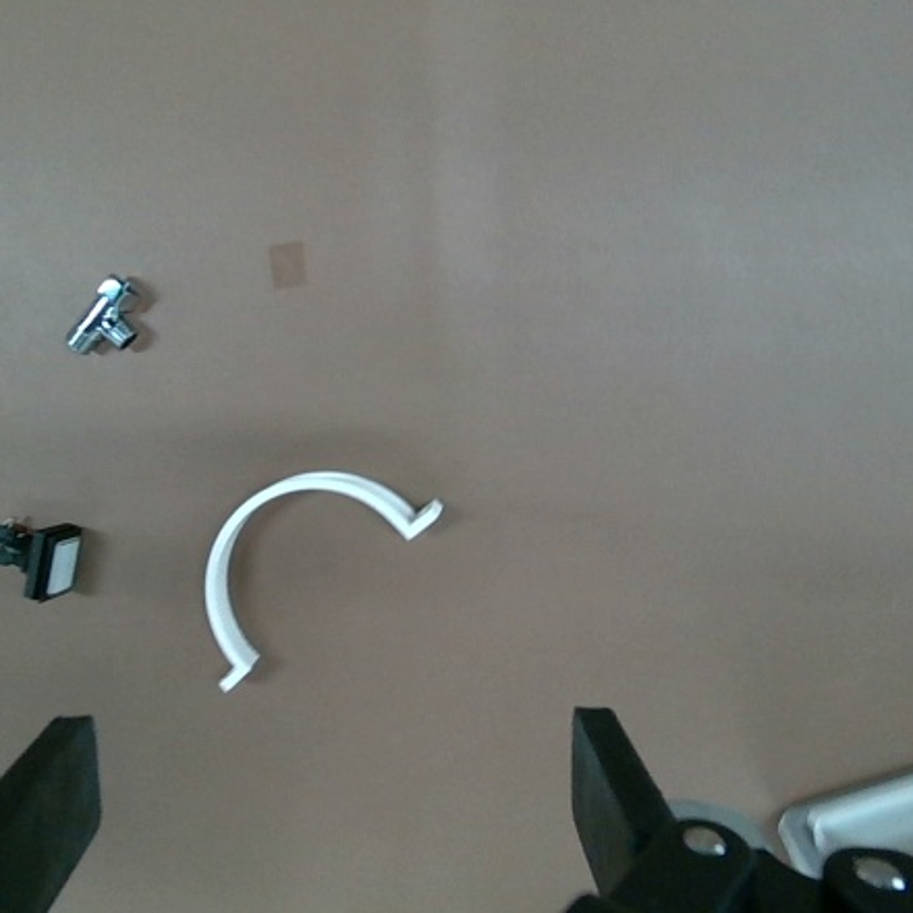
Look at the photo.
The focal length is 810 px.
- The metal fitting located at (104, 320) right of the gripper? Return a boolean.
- false
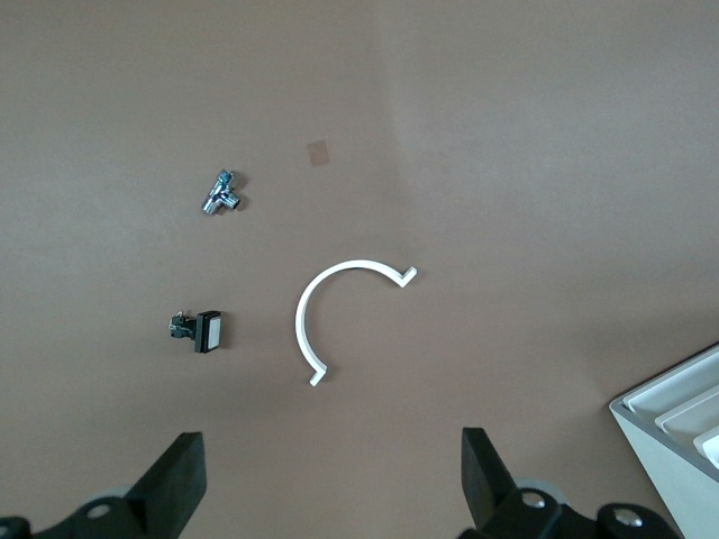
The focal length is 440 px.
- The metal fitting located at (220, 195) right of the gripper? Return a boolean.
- false
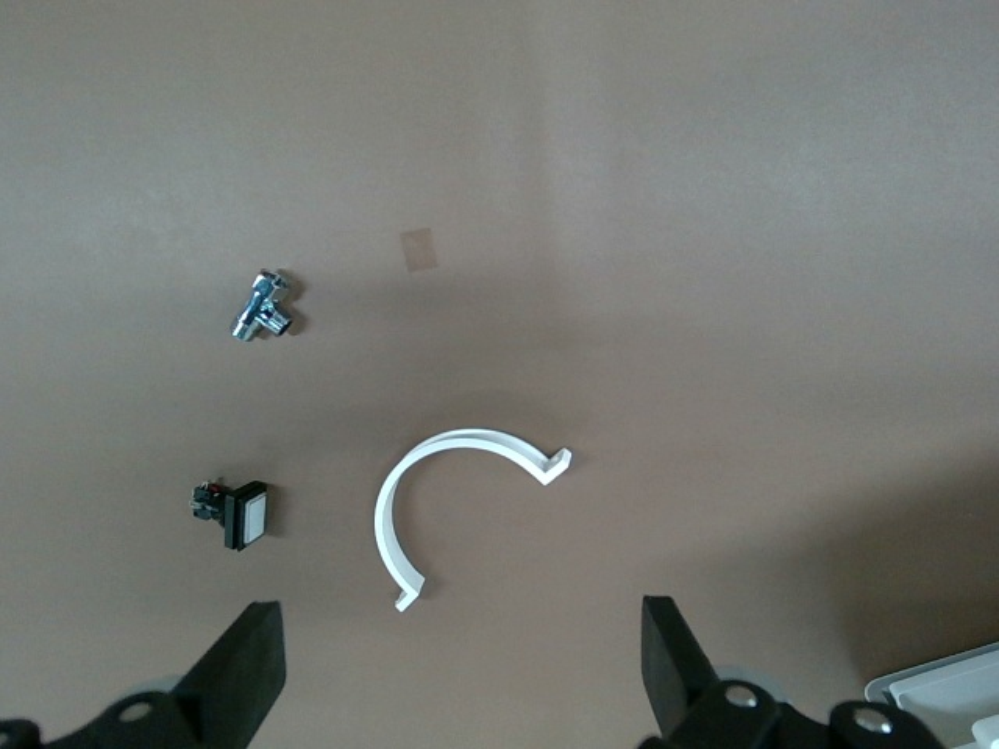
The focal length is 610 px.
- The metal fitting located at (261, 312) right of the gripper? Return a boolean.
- false
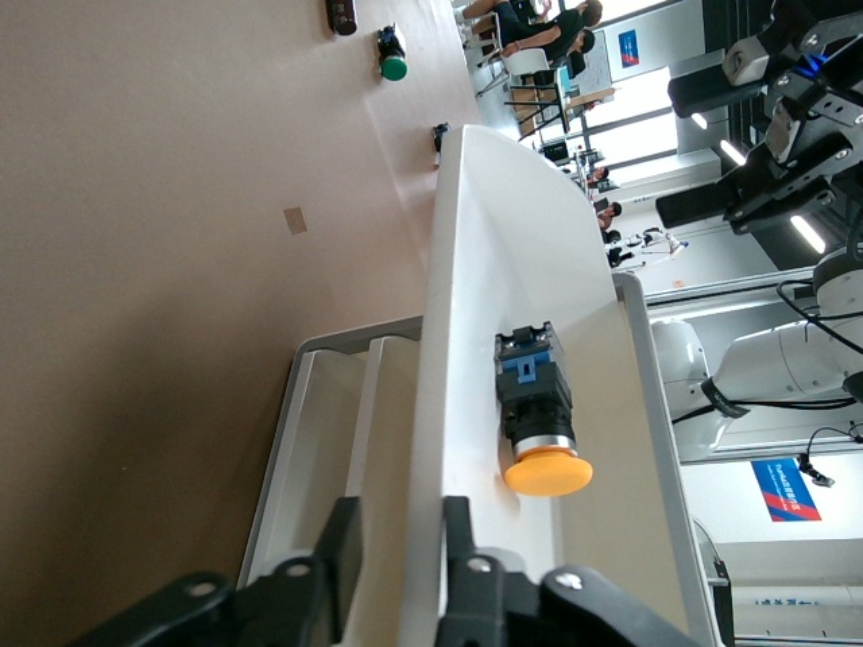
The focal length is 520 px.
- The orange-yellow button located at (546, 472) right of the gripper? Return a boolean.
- true
